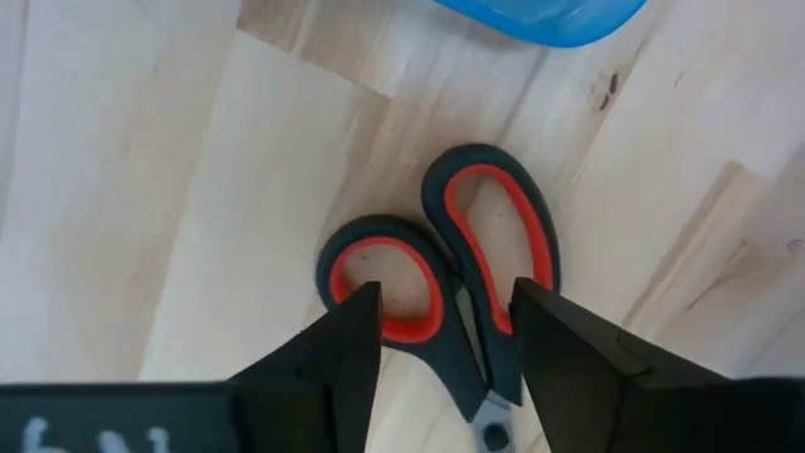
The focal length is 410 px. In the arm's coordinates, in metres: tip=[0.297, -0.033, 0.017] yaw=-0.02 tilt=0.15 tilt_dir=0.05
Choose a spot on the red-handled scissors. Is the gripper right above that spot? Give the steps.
Red-handled scissors: pixel (443, 278)
Going straight down, the gripper lands at: (429, 261)
Error right in the image ~ 0.005 m
Error up in the image ~ -0.006 m
Image right, in the arm's axes = (cos(yaw), sin(yaw)) = (cos(-0.02), sin(-0.02)) = (1.000, -0.020)
Image up, in the arm's axes = (-sin(yaw), cos(yaw)) = (0.020, 1.000)
Move = error right * image right + error up * image up = 0.005 * (1.000, -0.020) + (-0.006) * (0.020, 1.000) = (0.005, -0.006) m
Target = tip + move = (0.297, -0.033) + (0.005, -0.006) = (0.302, -0.039) m
Length of the move = sqrt(0.005**2 + (-0.006)**2) = 0.008 m
Lined up (within 0.02 m)? 0.008 < 0.02, so yes
